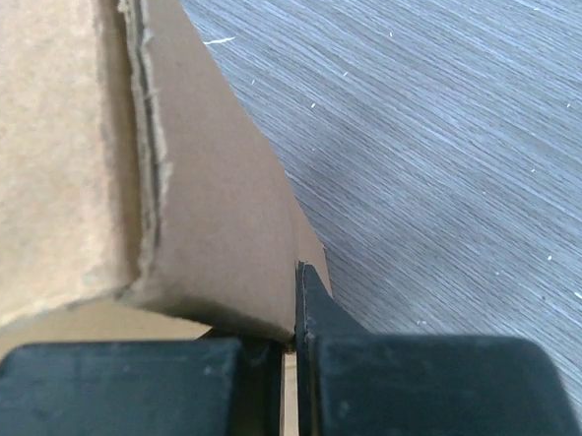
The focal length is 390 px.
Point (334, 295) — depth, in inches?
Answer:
Looks like 8.3 in.
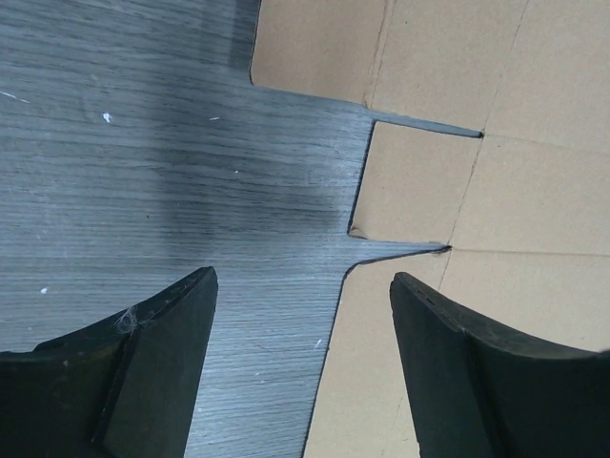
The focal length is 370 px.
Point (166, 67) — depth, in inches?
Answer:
Looks like 5.1 in.
